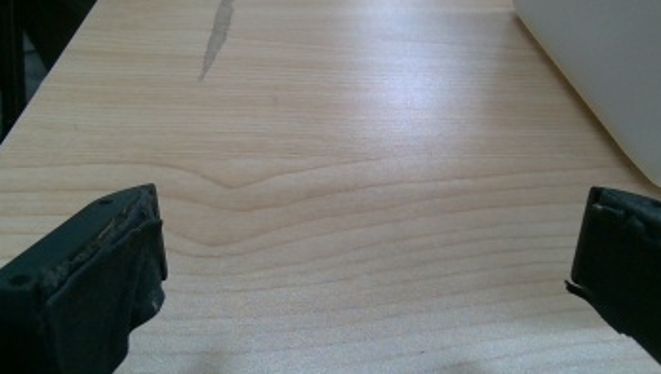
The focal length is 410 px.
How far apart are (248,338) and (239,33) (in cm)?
16.7

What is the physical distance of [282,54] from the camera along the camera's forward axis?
211 millimetres

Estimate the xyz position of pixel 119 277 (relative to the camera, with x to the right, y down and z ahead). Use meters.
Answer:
(-0.036, 0.015, 0.069)

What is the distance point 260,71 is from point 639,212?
165 millimetres

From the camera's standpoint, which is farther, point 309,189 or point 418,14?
point 418,14

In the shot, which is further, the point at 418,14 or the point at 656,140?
the point at 418,14

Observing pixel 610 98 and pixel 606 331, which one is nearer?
pixel 606 331

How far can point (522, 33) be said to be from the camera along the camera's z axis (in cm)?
24.1

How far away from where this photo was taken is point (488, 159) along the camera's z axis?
0.555 feet

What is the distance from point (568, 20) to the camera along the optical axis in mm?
196

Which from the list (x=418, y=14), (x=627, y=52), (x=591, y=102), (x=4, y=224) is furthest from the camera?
(x=418, y=14)

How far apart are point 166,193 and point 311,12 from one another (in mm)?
149

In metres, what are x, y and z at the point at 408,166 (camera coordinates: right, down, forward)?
(0.031, -0.008, 0.163)

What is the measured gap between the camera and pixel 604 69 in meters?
0.175

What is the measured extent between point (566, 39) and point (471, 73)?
0.045 m

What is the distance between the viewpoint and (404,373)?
0.364ft

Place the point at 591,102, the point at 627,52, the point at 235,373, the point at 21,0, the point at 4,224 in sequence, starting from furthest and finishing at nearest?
the point at 21,0 > the point at 591,102 > the point at 627,52 > the point at 4,224 > the point at 235,373

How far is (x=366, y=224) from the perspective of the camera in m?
0.143

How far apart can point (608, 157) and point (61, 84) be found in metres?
0.240

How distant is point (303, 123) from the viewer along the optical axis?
0.177m

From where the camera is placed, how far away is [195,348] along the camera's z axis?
4.39 inches

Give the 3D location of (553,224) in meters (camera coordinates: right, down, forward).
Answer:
(0.080, 0.013, 0.149)

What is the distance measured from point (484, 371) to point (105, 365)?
0.309ft
